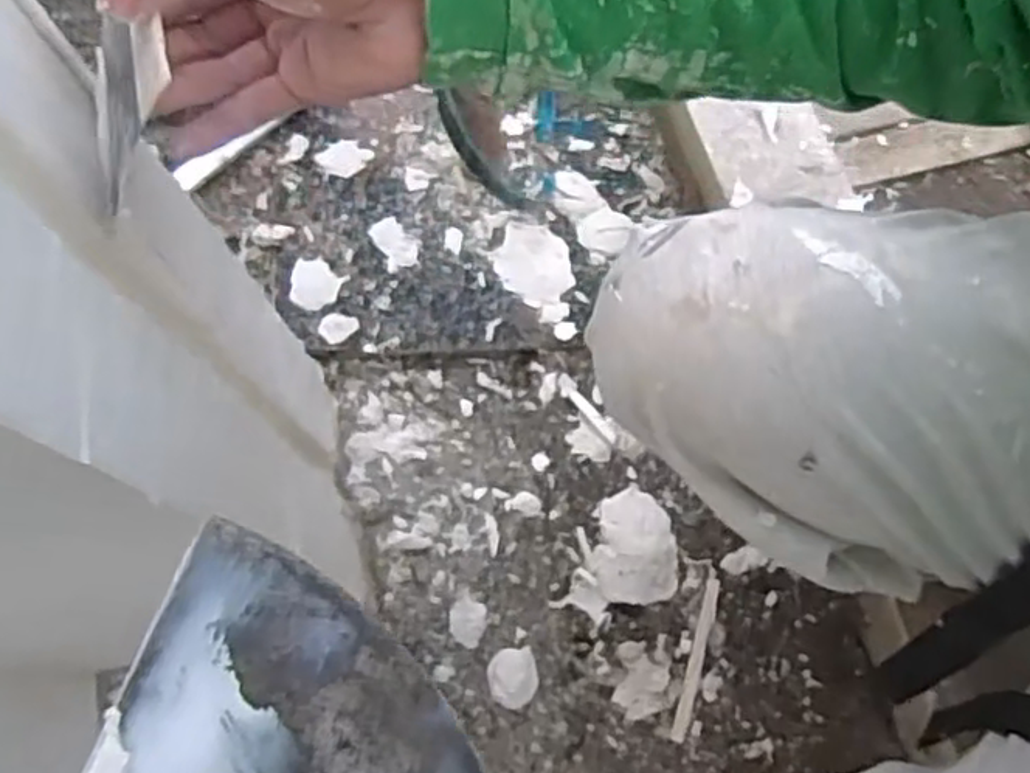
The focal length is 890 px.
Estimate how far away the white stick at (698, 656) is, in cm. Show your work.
Opposite edges: (716, 574), (677, 743)
Physical size ~ 15.4 cm
Size in pixels = sqrt((716 - 677)**2 + (743 - 574)**2) = 173 px
Distance = focal length * physical size / size in pixels = 890 * 15.4 / 173 = 79.2 cm
